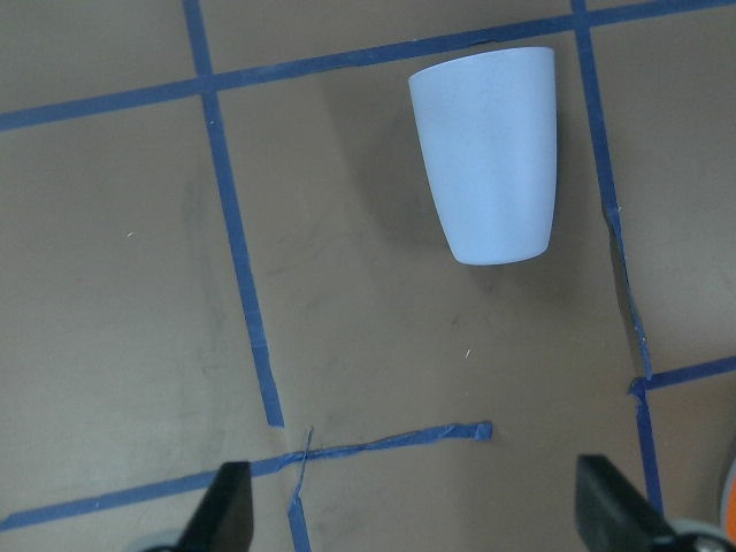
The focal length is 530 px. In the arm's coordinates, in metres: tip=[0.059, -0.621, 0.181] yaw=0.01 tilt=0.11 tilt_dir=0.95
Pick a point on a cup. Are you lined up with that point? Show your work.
Cup: pixel (484, 106)
Spot straight below the gripper: (373, 365)
Error right in the image ≈ 0.055 m
Error up in the image ≈ 0.144 m
Image right, in the arm's axes = (cos(yaw), sin(yaw)) = (cos(0.01), sin(0.01)) = (1.000, 0.010)
Image up, in the arm's axes = (-sin(yaw), cos(yaw)) = (-0.010, 1.000)
Move = error right × image right + error up × image up = 0.055 × (1.000, 0.010) + 0.144 × (-0.010, 1.000) = (0.054, 0.145) m
New position = tip + move = (0.059, -0.621) + (0.054, 0.145) = (0.113, -0.476) m
Distance to move = √(0.054² + 0.145²) = 0.155 m
Lined up (within 0.02 m)? 0.155 ≥ 0.02, so no
